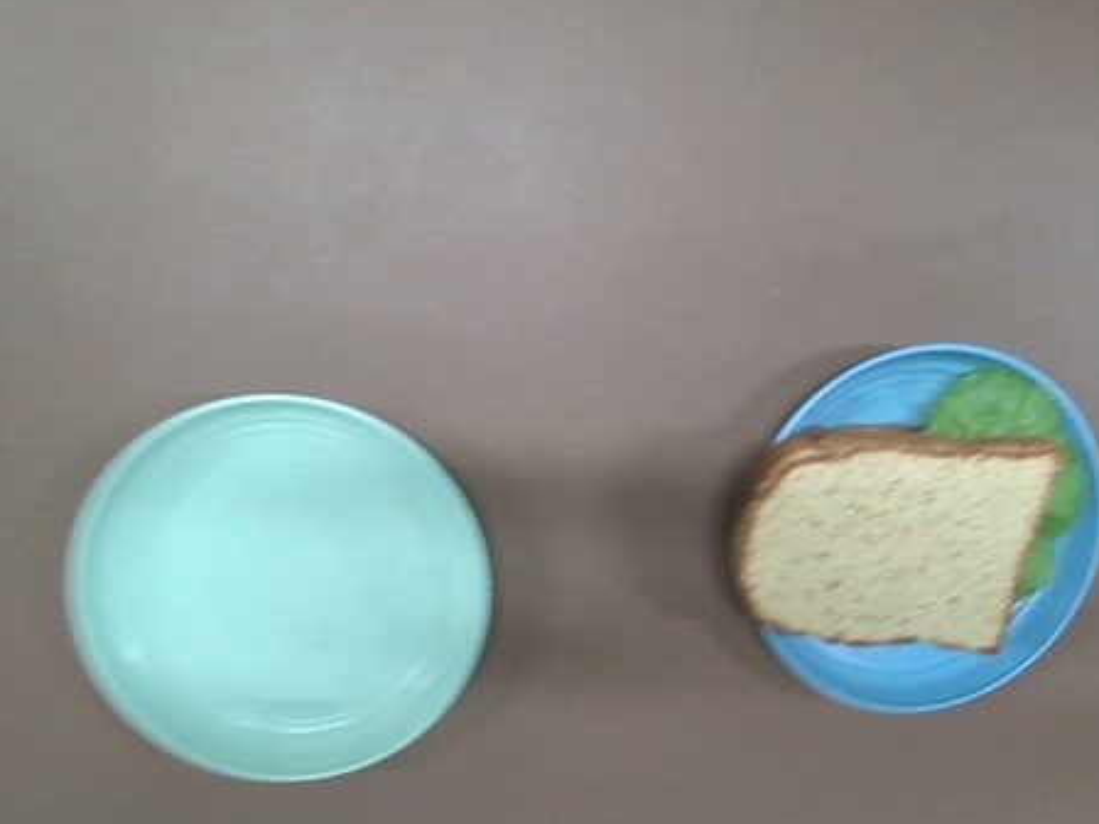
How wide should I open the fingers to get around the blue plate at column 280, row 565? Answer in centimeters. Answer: 20.3 cm
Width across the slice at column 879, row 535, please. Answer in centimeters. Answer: 14.6 cm
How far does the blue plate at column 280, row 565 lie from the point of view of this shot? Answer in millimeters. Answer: 480 mm
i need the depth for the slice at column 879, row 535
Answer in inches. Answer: 18.5 in
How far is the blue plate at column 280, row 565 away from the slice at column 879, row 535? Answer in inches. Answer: 11.8 in
